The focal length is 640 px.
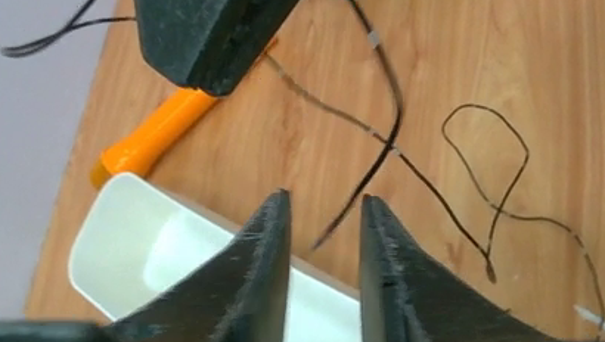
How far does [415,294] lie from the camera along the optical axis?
0.296 feet

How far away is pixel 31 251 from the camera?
72.3 cm

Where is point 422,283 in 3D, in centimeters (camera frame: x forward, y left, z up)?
(9.4, -1.8, -1.6)

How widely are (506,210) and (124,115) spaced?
46.4 centimetres

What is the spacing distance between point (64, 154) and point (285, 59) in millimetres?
325

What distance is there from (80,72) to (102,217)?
292mm

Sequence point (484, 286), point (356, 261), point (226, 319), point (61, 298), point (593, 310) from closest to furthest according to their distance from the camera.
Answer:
1. point (226, 319)
2. point (593, 310)
3. point (484, 286)
4. point (356, 261)
5. point (61, 298)

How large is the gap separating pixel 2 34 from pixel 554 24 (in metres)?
0.578

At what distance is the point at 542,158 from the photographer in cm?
40.7

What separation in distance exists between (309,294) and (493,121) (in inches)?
7.22

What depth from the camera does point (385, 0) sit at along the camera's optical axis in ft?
1.761

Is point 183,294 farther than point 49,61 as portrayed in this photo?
No

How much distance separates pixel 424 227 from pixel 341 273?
0.239 feet

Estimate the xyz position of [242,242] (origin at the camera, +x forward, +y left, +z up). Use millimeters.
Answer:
(112, 10, -12)

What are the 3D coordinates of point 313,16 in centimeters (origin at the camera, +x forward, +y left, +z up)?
(58.4, -1.1, 14.3)

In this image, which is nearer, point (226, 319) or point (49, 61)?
point (226, 319)

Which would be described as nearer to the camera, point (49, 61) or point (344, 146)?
point (344, 146)

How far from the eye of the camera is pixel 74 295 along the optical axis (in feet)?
2.182

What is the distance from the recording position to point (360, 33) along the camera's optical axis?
54.2cm

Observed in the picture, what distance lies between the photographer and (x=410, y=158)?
0.469 m

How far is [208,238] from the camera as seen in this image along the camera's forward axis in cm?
56.6

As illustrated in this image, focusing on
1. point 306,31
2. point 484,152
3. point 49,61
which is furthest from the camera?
point 49,61

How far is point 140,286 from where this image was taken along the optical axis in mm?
586
